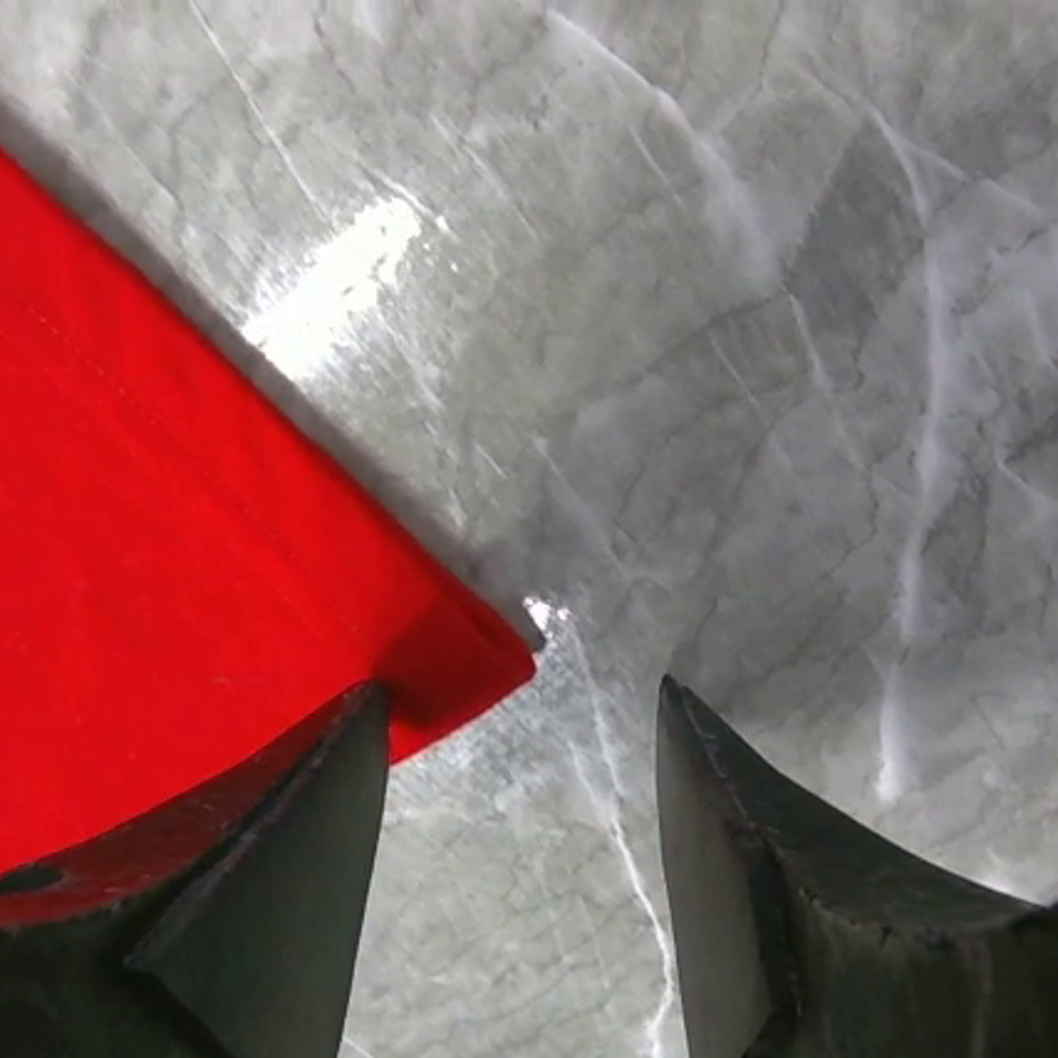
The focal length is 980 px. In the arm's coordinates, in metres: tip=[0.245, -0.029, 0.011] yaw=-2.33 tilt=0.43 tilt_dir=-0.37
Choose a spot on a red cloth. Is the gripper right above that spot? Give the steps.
Red cloth: at (50, 571)
Going straight down, the gripper lands at: (522, 699)
Gap right in the picture ≈ -0.076 m
Gap up in the picture ≈ 0.018 m
Picture right, in the arm's axes = (cos(yaw), sin(yaw)) = (cos(-2.33), sin(-2.33)) = (-0.688, -0.725)
Picture up, in the arm's axes = (-sin(yaw), cos(yaw)) = (0.725, -0.688)
Move = gap right × picture right + gap up × picture up = -0.076 × (-0.688, -0.725) + 0.018 × (0.725, -0.688) = (0.065, 0.043) m
New position = tip + move = (0.245, -0.029) + (0.065, 0.043) = (0.310, 0.014) m
Distance to move = √(0.065² + 0.043²) = 0.078 m
Lined up (within 0.02 m)? 0.078 ≥ 0.02, so no
